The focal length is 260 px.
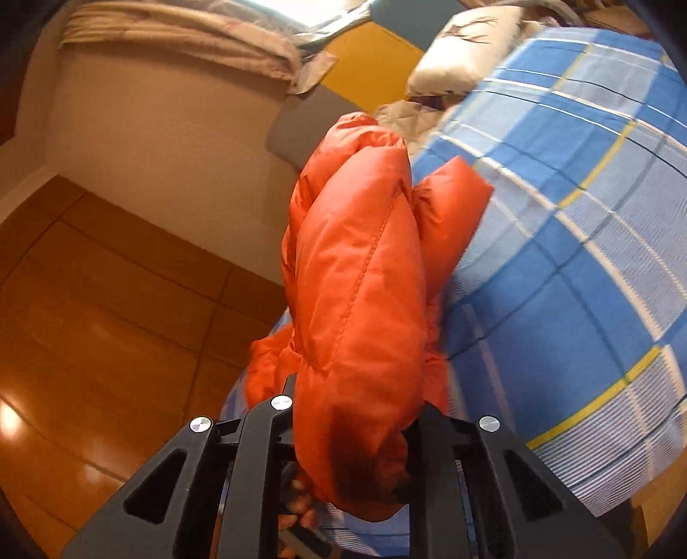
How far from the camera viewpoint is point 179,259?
1.485 meters

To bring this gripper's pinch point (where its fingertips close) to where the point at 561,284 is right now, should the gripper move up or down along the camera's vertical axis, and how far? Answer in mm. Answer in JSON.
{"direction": "up", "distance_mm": 39}

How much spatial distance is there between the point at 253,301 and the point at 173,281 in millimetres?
551

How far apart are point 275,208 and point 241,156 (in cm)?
38.8

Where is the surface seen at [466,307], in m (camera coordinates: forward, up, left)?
(0.245, -0.019, -0.121)

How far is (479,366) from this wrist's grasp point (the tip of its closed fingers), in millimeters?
144

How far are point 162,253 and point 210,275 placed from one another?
370mm

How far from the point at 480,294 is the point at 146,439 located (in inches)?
52.73

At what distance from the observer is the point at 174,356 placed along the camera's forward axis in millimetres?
1132

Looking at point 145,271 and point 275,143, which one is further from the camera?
point 145,271

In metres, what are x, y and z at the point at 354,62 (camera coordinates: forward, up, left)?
(0.769, 0.884, -0.040)

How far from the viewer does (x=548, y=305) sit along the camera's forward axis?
0.169 metres

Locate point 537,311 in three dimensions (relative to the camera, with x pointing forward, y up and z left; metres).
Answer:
(0.177, -0.020, -0.159)

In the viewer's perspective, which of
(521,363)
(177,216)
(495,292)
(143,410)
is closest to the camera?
(521,363)

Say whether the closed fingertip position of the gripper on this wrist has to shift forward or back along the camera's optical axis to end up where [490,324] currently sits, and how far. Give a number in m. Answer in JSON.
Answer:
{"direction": "forward", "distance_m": 0.084}

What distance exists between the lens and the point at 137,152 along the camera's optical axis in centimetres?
109.4

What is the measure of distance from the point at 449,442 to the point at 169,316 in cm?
154.4

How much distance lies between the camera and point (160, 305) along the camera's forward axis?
123.3 centimetres

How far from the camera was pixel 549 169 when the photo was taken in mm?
197

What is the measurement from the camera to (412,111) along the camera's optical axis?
0.750 m

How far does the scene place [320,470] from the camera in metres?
0.066

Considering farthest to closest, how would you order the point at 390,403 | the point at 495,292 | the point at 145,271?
1. the point at 145,271
2. the point at 495,292
3. the point at 390,403

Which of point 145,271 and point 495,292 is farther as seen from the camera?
point 145,271

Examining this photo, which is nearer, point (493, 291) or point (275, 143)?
point (493, 291)

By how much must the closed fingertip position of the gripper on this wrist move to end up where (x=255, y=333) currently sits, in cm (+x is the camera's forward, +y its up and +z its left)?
(141.6, -24.3, 54.7)

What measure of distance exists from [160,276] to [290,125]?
1135 mm

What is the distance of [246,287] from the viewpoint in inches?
67.73
